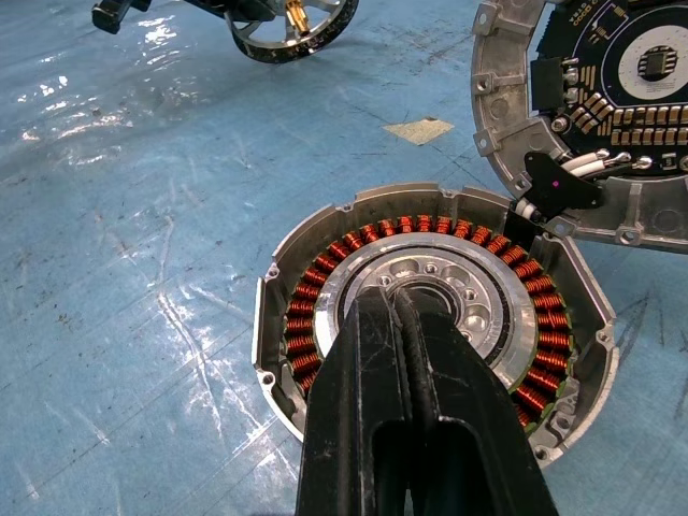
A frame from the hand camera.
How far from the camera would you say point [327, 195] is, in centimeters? 19.8
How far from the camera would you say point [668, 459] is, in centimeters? 11.1
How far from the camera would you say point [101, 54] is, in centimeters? 35.7
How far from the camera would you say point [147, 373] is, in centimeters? 14.7
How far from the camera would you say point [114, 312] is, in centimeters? 16.8
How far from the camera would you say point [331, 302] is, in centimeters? 12.3
